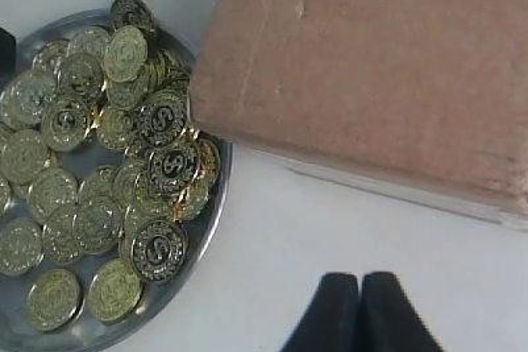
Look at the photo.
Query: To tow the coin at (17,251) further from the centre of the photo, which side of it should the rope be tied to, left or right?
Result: left
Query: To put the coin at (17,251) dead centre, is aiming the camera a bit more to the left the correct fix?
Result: yes
